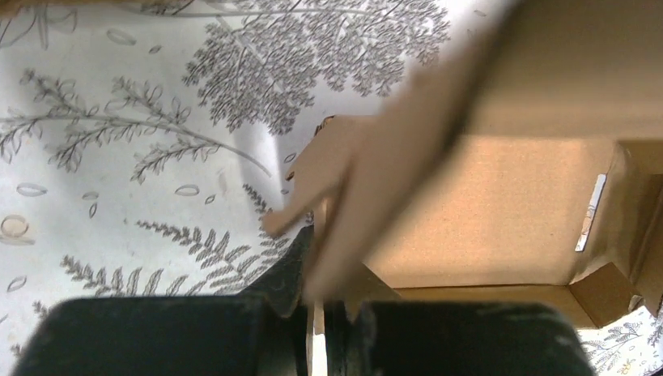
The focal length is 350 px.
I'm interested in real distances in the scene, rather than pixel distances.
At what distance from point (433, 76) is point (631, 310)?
135 mm

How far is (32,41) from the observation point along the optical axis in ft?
0.378

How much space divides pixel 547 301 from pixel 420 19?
0.144 metres

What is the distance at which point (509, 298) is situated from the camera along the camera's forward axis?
16.4cm

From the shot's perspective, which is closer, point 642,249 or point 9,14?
point 9,14

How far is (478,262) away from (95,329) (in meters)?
0.163

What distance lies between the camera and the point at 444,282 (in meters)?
0.166

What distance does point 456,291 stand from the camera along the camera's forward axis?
16.7 centimetres

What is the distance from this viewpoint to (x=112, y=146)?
0.418ft

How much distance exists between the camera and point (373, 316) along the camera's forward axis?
0.032 meters

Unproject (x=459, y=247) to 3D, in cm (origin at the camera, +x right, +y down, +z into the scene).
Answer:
(6.0, 2.8, 16.2)

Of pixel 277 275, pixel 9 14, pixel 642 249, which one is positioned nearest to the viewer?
pixel 277 275

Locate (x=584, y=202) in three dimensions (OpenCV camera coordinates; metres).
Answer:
(0.117, 0.007, 0.159)

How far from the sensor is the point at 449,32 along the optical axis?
167 mm

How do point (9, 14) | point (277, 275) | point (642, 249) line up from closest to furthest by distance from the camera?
point (277, 275), point (9, 14), point (642, 249)

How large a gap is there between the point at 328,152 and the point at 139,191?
0.076m

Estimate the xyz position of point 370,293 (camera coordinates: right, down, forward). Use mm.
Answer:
(9, 24, 80)

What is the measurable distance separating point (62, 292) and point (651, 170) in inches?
9.53

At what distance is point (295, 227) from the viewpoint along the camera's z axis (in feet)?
0.509

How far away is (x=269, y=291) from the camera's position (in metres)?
0.080

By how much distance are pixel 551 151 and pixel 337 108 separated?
0.315 feet

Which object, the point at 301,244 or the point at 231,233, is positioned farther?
the point at 231,233

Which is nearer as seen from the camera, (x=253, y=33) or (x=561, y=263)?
(x=253, y=33)
